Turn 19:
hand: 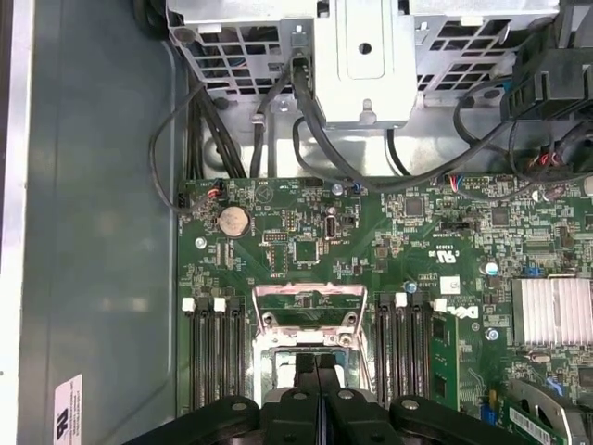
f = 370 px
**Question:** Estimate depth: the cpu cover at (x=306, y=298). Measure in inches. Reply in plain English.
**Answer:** The depth of the cpu cover at (x=306, y=298) is 9.8 in.

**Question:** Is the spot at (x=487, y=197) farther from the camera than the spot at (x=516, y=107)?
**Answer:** Yep

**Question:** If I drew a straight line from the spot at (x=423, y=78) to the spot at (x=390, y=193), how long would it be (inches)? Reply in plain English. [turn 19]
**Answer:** The Euclidean distance from the spot at (x=423, y=78) to the spot at (x=390, y=193) measures 3.1 in.

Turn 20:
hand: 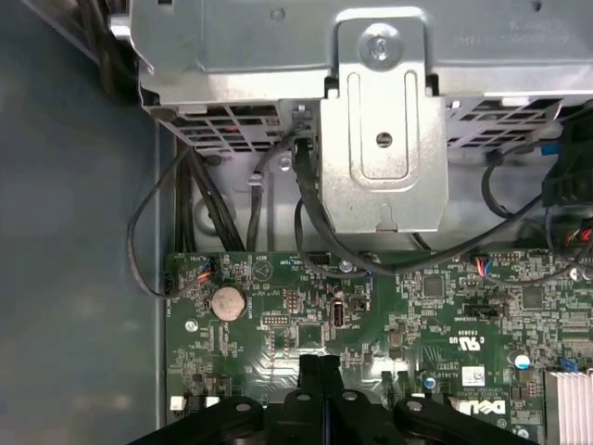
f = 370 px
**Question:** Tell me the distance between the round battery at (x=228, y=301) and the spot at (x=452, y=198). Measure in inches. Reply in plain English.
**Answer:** The spot at (x=452, y=198) lies at a distance from the round battery at (x=228, y=301) of about 6.0 in.

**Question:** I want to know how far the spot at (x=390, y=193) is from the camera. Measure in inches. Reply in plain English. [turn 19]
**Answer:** The range from the camera to the spot at (x=390, y=193) is 9.9 in.

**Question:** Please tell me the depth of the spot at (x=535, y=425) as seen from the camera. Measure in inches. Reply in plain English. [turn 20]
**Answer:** From where the picture was taken, the spot at (x=535, y=425) is about 8.4 in away.

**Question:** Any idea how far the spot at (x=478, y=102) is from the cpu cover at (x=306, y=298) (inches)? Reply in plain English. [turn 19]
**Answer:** The real-world distance between the spot at (x=478, y=102) and the cpu cover at (x=306, y=298) is approximately 7.5 in.

